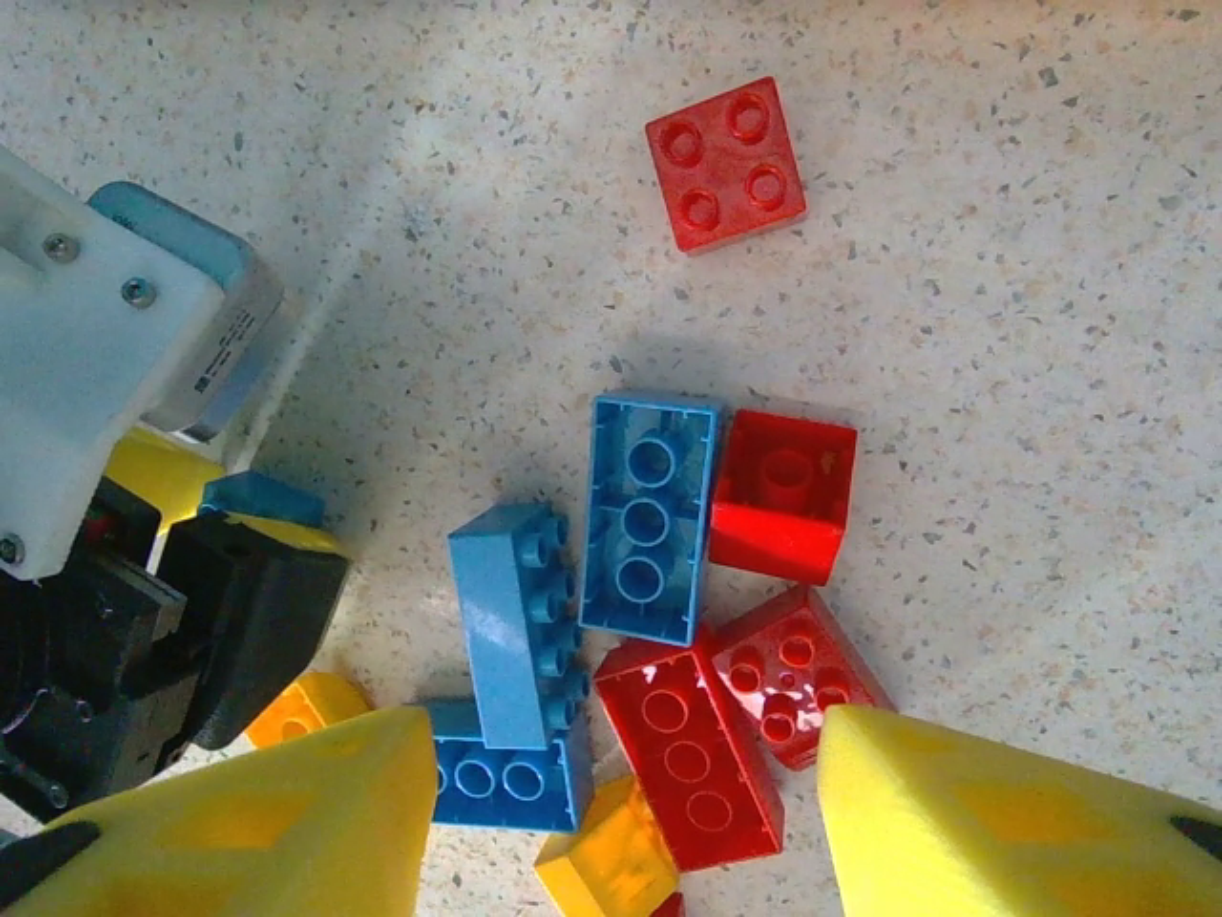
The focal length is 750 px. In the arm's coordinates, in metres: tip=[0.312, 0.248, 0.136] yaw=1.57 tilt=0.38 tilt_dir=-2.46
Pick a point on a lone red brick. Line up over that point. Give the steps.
Lone red brick: at (726, 163)
Going straight down, the gripper lands at: (720, 537)
Error right in the picture ≈ 0.000 m
Error up in the picture ≈ 0.090 m
Picture right, in the arm's axes = (cos(yaw), sin(yaw)) = (cos(1.57), sin(1.57)) = (0.001, 1.000)
Picture up, in the arm's axes = (-sin(yaw), cos(yaw)) = (-1.000, 0.001)
Move = error right * picture right + error up * picture up = 0.000 * (0.001, 1.000) + 0.090 * (-1.000, 0.001) = (-0.090, 0.000) m
Target = tip + move = (0.312, 0.248) + (-0.090, 0.000) = (0.222, 0.248) m
Length of the move = sqrt((-0.090)^2 + 0.000^2) = 0.090 m
Lined up already (within 0.02 m)? 0.090 >= 0.02, so no
